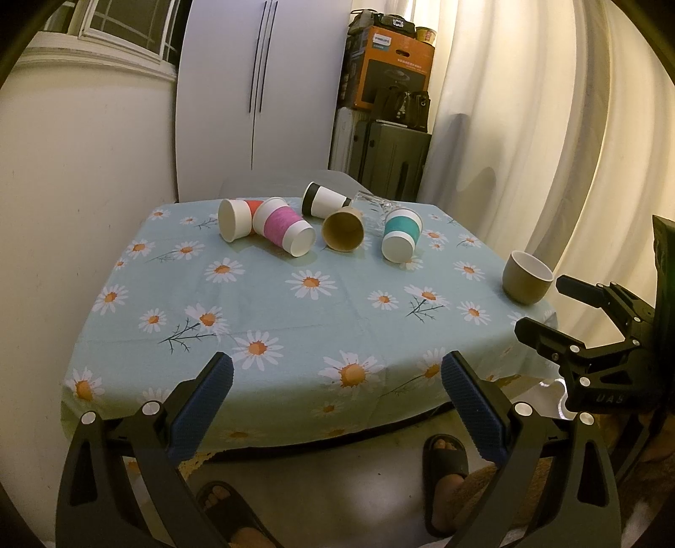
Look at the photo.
Less than 500 millimeters between the lens and the surface at x=134, y=193? Return JSON. Answer: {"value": false}
What is the distance between the camera and the surface at x=430, y=315, in millimetres? Roughly is fine. Return JSON. Answer: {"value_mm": 338}
How long would a straight line from the surface at x=540, y=349 to the surface at x=556, y=247 be, in millimetres? Roughly is fine. Return JSON. Answer: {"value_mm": 834}
